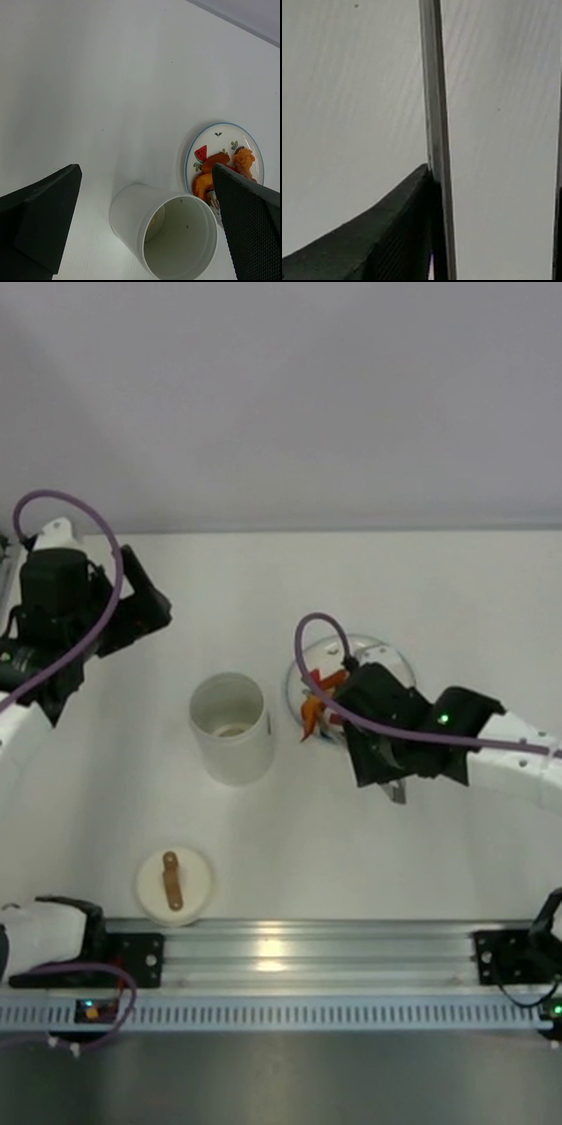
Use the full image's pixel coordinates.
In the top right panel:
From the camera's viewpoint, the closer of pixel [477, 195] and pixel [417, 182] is pixel [417, 182].
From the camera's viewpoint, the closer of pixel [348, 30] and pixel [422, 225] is pixel [422, 225].
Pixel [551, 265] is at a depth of twenty-nine centimetres.
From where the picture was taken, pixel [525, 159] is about twenty-seven centimetres away.
